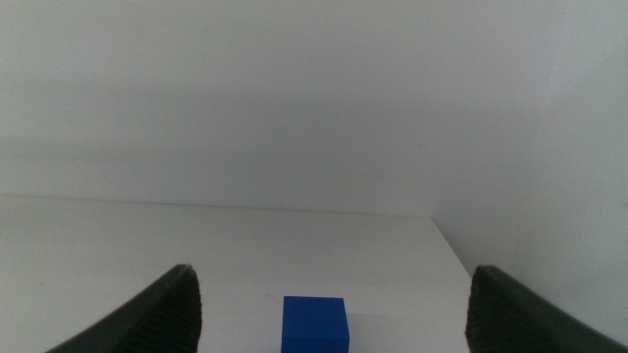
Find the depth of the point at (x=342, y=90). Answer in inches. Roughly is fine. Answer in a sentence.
The point at (x=342, y=90) lies at roughly 24 inches from the camera.
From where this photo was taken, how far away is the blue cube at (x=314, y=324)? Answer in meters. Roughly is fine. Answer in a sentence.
The blue cube at (x=314, y=324) lies at roughly 0.34 meters from the camera.
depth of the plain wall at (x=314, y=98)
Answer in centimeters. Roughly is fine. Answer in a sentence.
Looking through the camera, the plain wall at (x=314, y=98) is about 62 centimeters away.
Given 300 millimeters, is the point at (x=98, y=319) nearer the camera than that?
No
